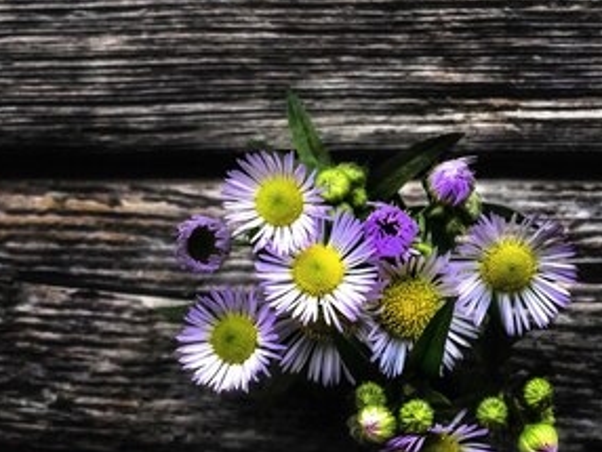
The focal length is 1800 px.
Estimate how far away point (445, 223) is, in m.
0.23
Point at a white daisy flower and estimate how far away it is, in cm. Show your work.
Location: (323, 274)
Opposite edges: (270, 301), (373, 249)
Size in pixels = √((373 − 270)² + (301 − 249)²) = 115 px
Physical size ≈ 1.5 cm
Distance from the camera = focal length × physical size / size in pixels = 1800 × 1.5 / 115 = 23.5 cm
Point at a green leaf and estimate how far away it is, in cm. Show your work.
Location: (409, 165)
Opposite edges: (369, 192), (459, 133)
Size in pixels = √((459 − 369)² + (192 − 133)²) = 108 px
Physical size ≈ 1.4 cm
Distance from the camera = focal length × physical size / size in pixels = 1800 × 1.4 / 108 = 23.3 cm
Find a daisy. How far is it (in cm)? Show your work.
Location: (516, 272)
Opposite edges: (459, 244), (569, 297)
Size in pixels = √((569 − 459)² + (297 − 244)²) = 122 px
Physical size ≈ 1.6 cm
Distance from the camera = focal length × physical size / size in pixels = 1800 × 1.6 / 122 = 23.6 cm
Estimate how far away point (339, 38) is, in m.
0.26
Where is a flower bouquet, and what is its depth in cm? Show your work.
Location: (384, 305)
Opposite edges: (224, 183), (556, 436)
Size in pixels = √((556 − 224)² + (436 − 183)²) = 417 px
Physical size ≈ 5.4 cm
Distance from the camera = focal length × physical size / size in pixels = 1800 × 5.4 / 417 = 23.3 cm
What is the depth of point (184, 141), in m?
0.26
